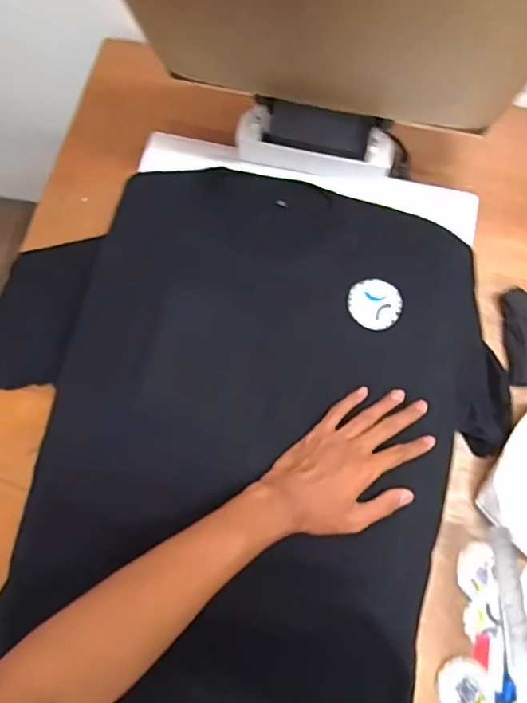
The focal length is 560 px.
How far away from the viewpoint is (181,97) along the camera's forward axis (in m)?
0.872

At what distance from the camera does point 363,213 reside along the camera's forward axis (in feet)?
2.107

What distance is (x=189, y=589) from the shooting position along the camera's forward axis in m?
0.440

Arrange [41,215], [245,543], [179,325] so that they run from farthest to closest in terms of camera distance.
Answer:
1. [41,215]
2. [179,325]
3. [245,543]

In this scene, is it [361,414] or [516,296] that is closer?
[361,414]

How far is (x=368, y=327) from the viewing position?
617 millimetres

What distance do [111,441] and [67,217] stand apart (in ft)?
1.128

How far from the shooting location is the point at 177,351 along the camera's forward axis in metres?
0.646

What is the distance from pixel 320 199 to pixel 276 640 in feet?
1.730

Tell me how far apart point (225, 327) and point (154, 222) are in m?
0.146

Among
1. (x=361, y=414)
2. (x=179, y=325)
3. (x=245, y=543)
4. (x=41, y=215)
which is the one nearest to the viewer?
(x=245, y=543)

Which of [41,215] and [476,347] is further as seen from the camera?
[41,215]

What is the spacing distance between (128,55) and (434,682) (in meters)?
0.926

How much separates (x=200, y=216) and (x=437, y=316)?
0.962 feet

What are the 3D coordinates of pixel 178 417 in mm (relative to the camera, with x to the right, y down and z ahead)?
(-98, 75, 653)

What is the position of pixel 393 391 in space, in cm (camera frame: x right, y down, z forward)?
(14.0, 4.2, 59.3)

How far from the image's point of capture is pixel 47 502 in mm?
611

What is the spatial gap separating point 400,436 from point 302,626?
27.9cm

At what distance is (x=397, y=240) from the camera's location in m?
0.631

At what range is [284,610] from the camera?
0.690 metres

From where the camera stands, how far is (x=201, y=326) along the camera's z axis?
65.2cm

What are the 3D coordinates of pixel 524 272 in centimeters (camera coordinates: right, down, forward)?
(34.8, -10.6, 72.2)
